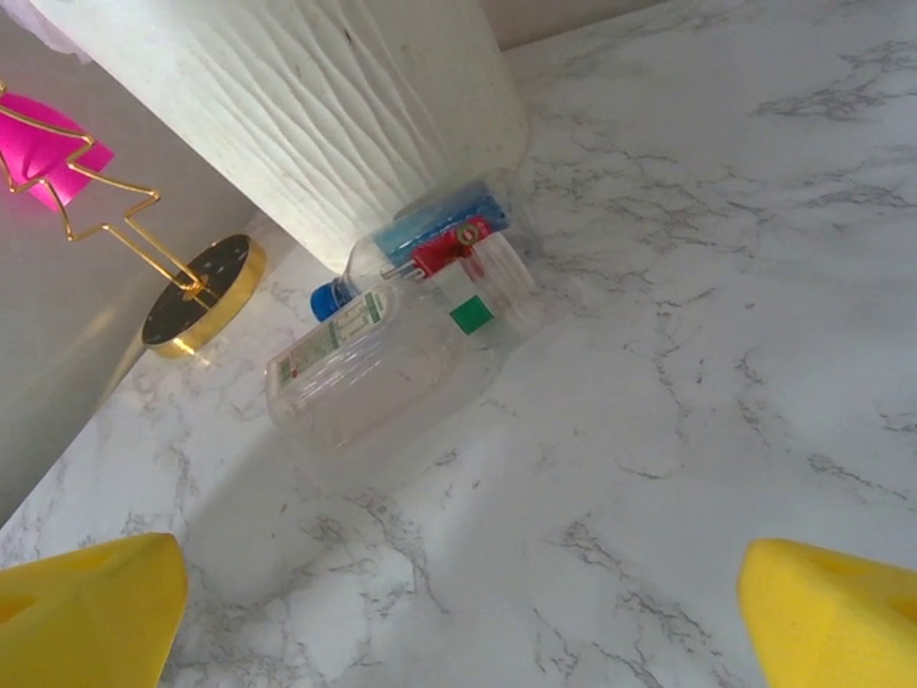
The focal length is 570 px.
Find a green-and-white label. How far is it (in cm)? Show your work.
Pixel: (364, 314)
Endpoints: (278, 369), (386, 300)
Span in the image = √((386 − 278)² + (369 − 300)²) = 128 px
Physical span ≈ 7.6 cm
Depth = focal length × physical span ÷ span in the image = 570 × 7.6 ÷ 128 = 33.8 cm
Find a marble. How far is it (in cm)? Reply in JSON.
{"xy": [718, 400], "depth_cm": 23.9}
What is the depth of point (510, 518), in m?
0.258
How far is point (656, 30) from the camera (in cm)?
44.8
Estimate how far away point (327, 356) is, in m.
0.313
